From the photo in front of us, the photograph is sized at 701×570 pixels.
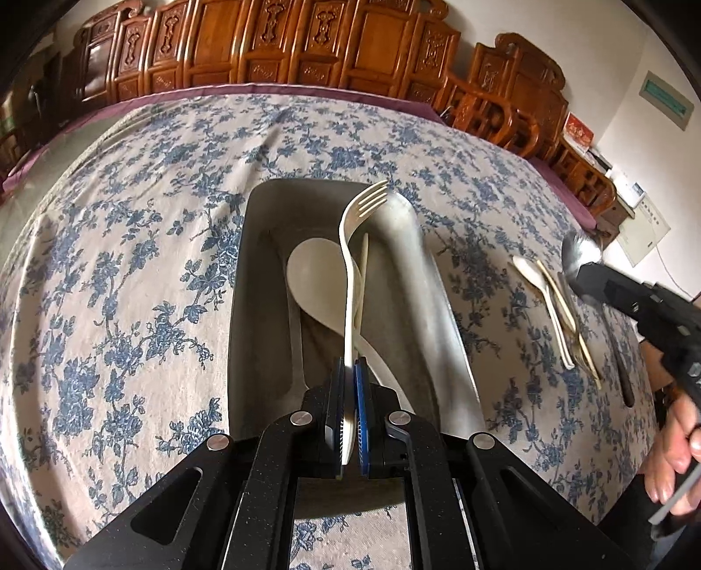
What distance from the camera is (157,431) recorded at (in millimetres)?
120

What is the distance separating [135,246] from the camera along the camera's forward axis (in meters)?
0.182

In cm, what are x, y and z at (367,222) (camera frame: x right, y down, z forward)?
(1.4, -6.4, 22.0)

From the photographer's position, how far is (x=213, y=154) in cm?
27.3

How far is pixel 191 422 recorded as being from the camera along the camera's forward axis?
13.0 cm

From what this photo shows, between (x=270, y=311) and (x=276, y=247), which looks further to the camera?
(x=276, y=247)

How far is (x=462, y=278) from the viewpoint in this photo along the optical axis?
243 mm

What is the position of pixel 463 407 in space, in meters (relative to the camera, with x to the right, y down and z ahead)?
(0.066, 0.064, 0.139)

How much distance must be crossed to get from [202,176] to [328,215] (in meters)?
0.165

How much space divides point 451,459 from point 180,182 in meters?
0.328

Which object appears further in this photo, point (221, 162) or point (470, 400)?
point (221, 162)

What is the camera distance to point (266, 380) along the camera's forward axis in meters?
0.156

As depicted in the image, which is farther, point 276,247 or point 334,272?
point 276,247

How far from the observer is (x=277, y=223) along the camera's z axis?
0.204 metres

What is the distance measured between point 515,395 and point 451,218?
20.7cm

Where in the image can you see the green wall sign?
[666, 99]

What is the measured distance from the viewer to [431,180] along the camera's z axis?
0.334 metres

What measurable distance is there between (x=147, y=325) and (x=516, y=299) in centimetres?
33.7
